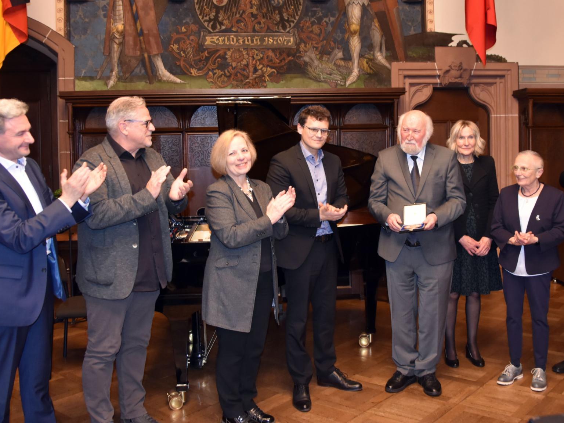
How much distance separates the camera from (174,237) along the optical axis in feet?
12.0

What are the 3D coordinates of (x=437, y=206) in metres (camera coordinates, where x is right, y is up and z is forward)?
(0.91, 0.03, 3.46)

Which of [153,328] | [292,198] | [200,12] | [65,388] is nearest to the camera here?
[292,198]

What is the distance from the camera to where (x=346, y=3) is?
708 centimetres

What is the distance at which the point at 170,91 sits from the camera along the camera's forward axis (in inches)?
264

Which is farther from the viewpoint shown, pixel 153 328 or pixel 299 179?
pixel 153 328

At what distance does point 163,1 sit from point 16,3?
1.54m

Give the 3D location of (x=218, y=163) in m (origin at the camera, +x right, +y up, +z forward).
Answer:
(-0.32, 0.24, 3.03)

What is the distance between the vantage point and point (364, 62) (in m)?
7.12

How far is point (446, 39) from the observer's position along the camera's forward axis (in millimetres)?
7162

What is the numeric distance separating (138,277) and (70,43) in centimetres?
487

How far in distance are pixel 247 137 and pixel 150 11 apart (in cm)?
452

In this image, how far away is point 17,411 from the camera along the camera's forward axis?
342cm

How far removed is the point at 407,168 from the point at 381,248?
50 centimetres

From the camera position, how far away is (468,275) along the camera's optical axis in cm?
390

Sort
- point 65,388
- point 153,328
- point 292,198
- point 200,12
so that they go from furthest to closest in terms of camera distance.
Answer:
1. point 200,12
2. point 153,328
3. point 65,388
4. point 292,198

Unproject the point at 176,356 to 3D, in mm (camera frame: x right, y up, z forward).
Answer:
(-619, -850, 3533)

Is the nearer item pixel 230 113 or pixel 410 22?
pixel 230 113

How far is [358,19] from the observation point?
7.09 m

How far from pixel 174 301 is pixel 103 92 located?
395cm

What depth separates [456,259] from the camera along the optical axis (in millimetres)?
3933

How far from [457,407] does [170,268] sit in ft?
5.80

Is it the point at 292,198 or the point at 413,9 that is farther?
the point at 413,9
